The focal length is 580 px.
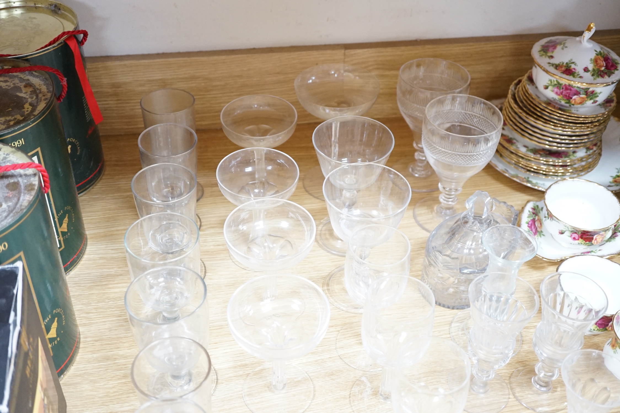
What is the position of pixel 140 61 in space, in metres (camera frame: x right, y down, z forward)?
(-0.30, -0.25, 1.02)

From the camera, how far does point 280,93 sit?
111cm

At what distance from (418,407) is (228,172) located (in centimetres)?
46

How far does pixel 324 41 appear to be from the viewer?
1.09 metres

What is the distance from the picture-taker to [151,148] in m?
0.94

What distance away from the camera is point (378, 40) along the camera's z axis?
3.63ft

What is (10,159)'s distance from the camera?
0.65 m

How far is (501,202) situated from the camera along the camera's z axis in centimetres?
94

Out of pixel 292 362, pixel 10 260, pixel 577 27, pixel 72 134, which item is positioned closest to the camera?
pixel 10 260

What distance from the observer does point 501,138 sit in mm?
1062

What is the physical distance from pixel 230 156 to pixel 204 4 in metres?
0.29

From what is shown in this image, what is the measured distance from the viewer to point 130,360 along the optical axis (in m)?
0.77

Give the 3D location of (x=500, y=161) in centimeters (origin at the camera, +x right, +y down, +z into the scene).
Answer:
(35, -8, 107)

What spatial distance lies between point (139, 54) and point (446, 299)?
0.67m

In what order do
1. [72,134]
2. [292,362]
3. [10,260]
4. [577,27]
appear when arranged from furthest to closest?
[577,27], [72,134], [292,362], [10,260]

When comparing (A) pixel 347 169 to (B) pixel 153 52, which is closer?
(A) pixel 347 169

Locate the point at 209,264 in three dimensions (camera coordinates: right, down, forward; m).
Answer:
(-0.15, 0.09, 0.90)

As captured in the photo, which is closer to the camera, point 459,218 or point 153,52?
point 459,218

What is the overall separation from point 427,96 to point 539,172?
0.78 feet

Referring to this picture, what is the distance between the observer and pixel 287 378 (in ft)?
2.50

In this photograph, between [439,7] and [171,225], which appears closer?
[171,225]

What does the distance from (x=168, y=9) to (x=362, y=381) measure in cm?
69

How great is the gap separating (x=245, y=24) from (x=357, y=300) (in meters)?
0.55
